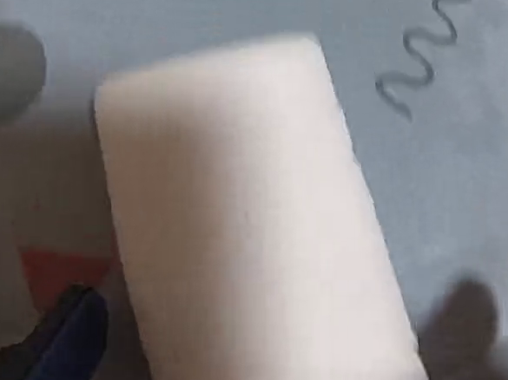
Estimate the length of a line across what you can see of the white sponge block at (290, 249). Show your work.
Real size ≈ 5.3 cm
Opposite edges: (130, 297), (378, 223)
Size in the image = √((378 − 130)² + (297 − 223)²) = 259 px
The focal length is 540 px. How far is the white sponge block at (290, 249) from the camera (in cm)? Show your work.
Distance = focal length × real size / size in the image = 540 × 5.3 / 259 = 11.1 cm
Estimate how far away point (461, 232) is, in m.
0.142
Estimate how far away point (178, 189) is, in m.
0.104
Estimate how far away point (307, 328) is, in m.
0.098
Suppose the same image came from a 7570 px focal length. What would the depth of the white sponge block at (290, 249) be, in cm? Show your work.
Distance = focal length × real size / size in the image = 7570 × 5.3 / 259 = 154.9 cm
